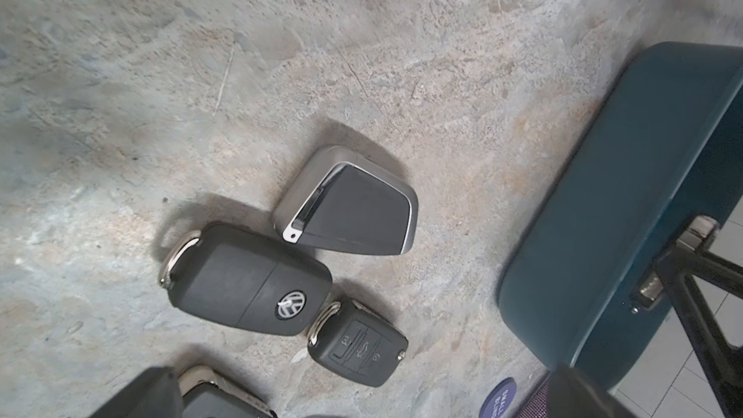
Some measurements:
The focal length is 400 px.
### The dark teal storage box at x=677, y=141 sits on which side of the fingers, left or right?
Right.

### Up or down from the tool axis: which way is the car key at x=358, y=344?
Down.

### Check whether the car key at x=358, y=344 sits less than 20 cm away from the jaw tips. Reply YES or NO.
YES.

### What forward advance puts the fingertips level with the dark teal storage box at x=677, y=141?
14.5 cm.

